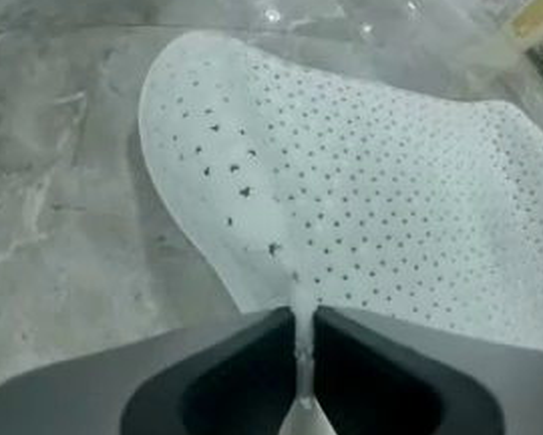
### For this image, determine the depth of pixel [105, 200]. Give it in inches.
7.3 inches

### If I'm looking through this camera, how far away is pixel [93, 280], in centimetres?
17.0 centimetres

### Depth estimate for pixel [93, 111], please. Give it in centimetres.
20.1 centimetres

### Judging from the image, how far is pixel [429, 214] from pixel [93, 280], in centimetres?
26.0 centimetres

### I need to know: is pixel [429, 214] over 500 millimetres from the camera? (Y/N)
N

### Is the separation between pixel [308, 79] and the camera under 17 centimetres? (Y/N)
N

